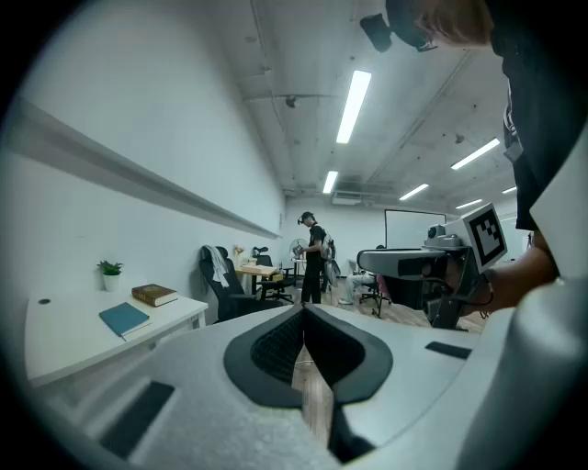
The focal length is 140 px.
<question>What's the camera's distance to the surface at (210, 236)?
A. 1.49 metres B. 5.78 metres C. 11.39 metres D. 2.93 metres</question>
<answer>A</answer>
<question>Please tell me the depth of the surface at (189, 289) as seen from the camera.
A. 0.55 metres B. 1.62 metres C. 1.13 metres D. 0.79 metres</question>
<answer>C</answer>
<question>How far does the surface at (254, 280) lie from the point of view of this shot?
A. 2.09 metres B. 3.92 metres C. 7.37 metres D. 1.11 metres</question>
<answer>A</answer>
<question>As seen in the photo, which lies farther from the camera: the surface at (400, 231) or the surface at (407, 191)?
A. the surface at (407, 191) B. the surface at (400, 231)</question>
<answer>A</answer>
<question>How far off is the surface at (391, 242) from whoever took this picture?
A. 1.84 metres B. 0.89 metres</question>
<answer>A</answer>
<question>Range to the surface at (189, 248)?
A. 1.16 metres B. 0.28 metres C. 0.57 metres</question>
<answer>A</answer>
